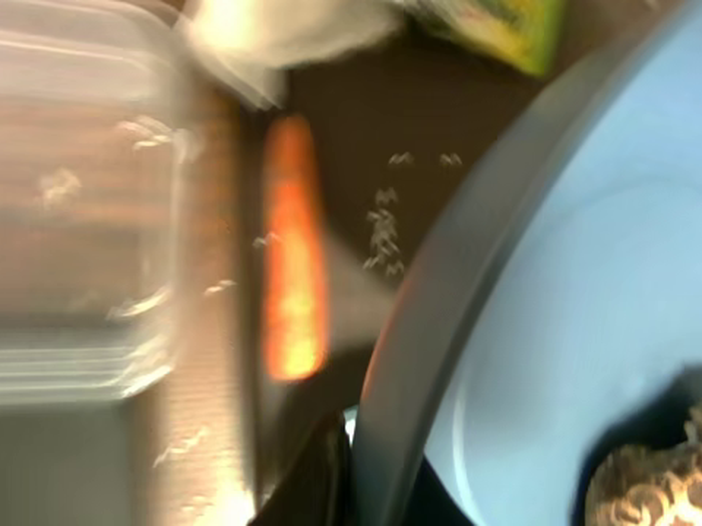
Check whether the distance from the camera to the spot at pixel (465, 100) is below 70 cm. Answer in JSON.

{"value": true}

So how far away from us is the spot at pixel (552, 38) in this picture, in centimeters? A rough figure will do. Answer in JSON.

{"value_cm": 29}

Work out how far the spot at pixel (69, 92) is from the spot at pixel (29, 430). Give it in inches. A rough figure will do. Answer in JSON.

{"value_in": 7}

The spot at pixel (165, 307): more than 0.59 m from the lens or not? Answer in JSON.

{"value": false}

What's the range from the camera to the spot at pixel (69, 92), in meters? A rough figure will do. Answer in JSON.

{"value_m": 0.24}

